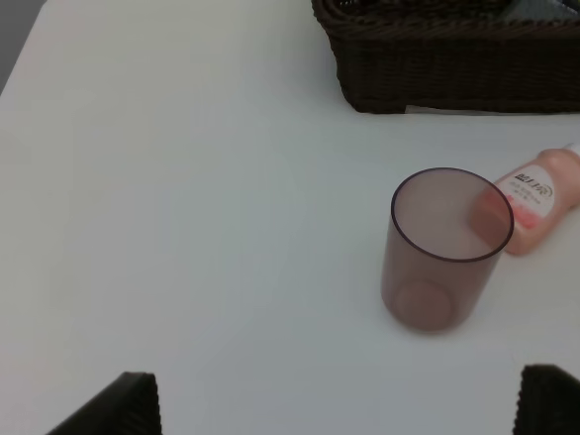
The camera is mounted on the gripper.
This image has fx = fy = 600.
I need to center on the pink bottle. Shift left or right?
Answer: right
Determine whether the dark basket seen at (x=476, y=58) is within 60 centimetres of the end-effector fingertips.
Answer: Yes.
Estimate the distance between the camera and the pink bottle. Answer in cm.
Answer: 42.2
Fingertips to the cup, what's the distance, in cm?
Answer: 27.2
